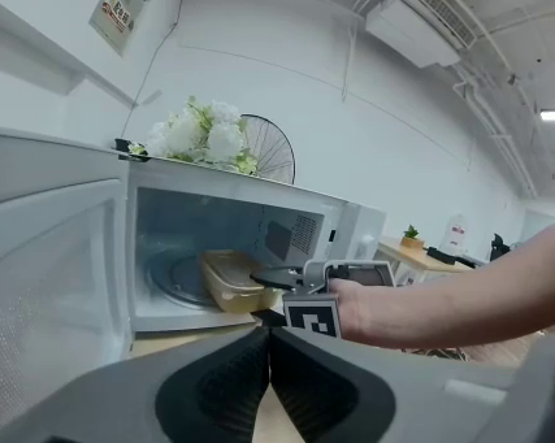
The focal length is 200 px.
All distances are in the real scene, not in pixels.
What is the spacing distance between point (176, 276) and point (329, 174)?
1.843 metres

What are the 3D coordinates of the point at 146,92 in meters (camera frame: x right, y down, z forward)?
(-1.100, -1.123, 1.321)

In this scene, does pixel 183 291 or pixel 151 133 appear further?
pixel 183 291

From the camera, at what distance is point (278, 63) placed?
1573 millimetres

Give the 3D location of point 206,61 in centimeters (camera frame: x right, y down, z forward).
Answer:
(-60.7, -142.3, 141.1)

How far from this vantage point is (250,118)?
3.833ft

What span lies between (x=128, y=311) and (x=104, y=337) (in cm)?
5.6

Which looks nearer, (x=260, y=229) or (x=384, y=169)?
(x=260, y=229)

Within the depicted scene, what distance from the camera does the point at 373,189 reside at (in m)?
2.118

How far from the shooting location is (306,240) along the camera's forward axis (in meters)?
0.378

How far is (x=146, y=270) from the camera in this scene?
328 mm

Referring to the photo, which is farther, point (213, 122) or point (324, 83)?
point (324, 83)

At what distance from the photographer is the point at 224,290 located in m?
0.284

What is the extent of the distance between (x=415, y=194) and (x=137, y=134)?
124.39 inches

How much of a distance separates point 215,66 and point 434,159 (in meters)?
2.877

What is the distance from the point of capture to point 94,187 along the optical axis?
3.88 inches

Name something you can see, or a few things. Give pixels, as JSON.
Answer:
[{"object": "glass turntable", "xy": [170, 279]}]

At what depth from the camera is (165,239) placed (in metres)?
0.454
